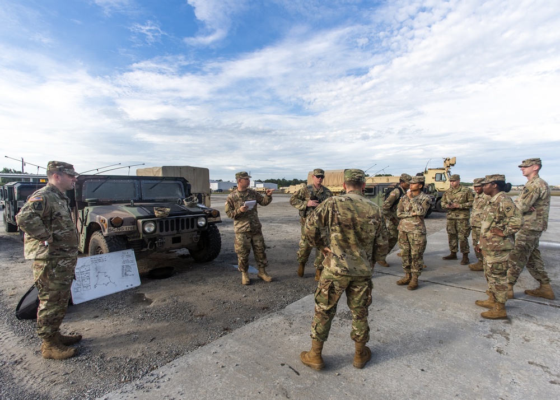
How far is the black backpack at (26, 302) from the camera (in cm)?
312.1
